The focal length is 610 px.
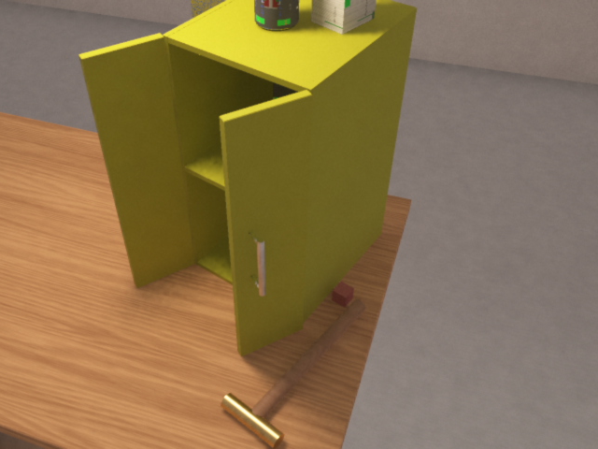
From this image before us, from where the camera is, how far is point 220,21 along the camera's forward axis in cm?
92.3

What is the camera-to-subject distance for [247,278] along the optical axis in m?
0.93

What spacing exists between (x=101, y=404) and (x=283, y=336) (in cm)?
32.6

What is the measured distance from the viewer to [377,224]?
1.25 metres

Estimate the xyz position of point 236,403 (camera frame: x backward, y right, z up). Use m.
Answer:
(-0.968, -0.098, -0.283)

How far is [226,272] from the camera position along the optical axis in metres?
1.19

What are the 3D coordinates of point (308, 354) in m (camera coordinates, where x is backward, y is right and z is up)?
(-1.040, 0.016, -0.220)

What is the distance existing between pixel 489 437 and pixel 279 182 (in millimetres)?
1400

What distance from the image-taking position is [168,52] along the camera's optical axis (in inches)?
35.50

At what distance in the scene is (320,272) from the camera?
3.571 ft

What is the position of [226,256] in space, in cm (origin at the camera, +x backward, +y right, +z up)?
(-122.4, -14.5, -6.5)

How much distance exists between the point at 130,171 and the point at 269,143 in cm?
31.5

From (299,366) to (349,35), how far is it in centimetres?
53.1

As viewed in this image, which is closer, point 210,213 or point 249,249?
point 249,249

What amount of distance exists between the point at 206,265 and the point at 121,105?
1.317 ft

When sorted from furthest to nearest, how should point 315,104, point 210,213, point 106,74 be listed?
point 210,213
point 106,74
point 315,104

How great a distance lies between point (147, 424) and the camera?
3.169 ft

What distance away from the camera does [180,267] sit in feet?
3.93

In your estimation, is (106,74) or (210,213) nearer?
(106,74)

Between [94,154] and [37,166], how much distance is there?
0.14 m

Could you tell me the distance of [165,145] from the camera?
3.291 ft

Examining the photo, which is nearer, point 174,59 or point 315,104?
point 315,104

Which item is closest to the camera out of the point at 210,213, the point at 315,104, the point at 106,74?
the point at 315,104
